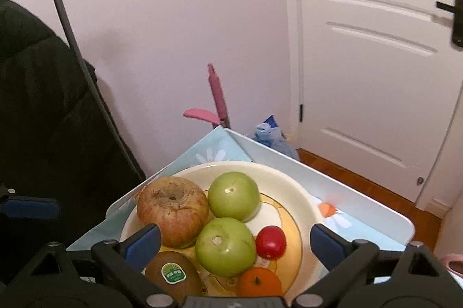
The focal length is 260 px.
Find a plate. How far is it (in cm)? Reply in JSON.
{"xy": [302, 196], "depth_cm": 25.2}
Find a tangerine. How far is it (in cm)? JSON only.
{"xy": [259, 282], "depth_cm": 18.8}
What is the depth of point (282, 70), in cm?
117.1
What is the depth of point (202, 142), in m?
0.319
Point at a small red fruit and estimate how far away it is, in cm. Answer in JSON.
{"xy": [270, 242], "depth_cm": 22.3}
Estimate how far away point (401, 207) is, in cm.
109.5
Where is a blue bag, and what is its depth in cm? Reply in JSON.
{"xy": [273, 138], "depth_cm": 89.3}
